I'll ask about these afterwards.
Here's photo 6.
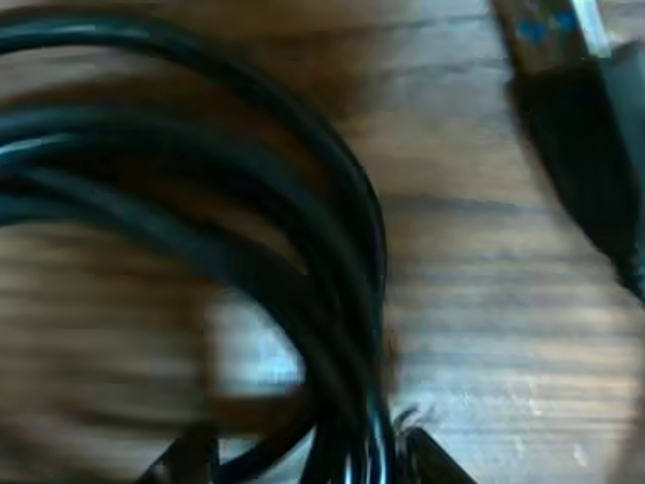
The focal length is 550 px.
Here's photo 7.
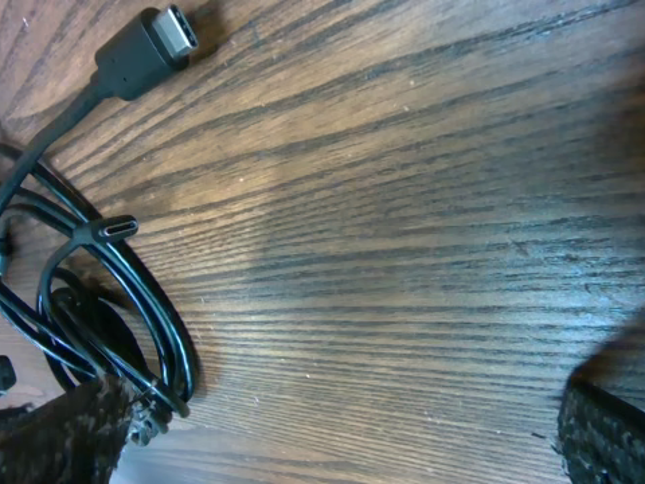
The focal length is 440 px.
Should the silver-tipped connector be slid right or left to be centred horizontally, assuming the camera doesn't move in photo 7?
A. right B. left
A
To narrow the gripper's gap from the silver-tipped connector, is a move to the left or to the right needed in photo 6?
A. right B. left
A
